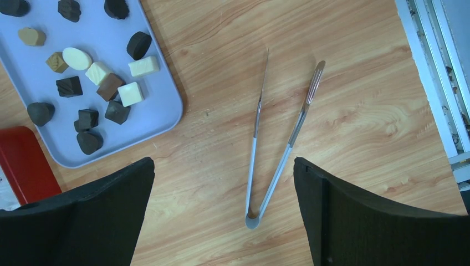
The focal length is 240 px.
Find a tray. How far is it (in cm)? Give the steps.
Position in the image: (100, 34)
Edges: (65, 19), (122, 149)
Apparent size = sqrt((122 - 65)^2 + (149 - 19)^2) = 142 px
Actual size ≈ 19.7 cm
Depth = focal length * actual size / apparent size = 240 * 19.7 / 142 = 33.3 cm
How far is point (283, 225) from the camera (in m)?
0.350
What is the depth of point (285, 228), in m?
0.350
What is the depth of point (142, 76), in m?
0.328
